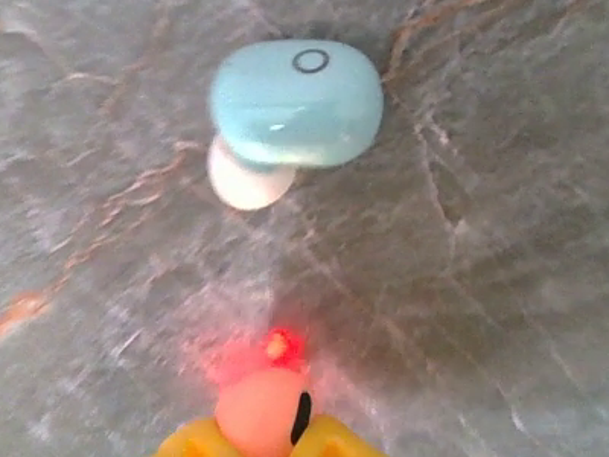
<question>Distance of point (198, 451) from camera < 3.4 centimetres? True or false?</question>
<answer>False</answer>
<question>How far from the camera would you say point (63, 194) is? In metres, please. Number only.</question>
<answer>0.102</answer>
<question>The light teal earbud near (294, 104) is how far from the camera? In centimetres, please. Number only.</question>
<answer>6.9</answer>
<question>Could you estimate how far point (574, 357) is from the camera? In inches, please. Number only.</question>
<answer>3.5</answer>
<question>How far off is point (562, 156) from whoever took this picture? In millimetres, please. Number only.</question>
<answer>76</answer>
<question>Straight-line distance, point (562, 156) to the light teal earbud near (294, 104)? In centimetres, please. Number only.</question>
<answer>3.4</answer>
